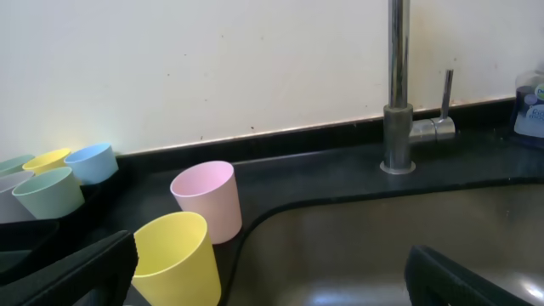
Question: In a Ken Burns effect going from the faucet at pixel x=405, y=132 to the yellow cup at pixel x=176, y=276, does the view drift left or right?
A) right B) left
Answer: B

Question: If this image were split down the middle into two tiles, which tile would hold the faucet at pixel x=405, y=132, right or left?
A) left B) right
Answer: B

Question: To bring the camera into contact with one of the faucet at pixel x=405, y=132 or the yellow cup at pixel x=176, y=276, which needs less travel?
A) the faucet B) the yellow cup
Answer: B

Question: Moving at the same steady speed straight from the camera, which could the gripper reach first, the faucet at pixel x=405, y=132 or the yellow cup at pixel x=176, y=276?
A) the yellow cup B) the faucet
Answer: A

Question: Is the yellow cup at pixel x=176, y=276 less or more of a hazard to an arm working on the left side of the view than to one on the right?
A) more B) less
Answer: A

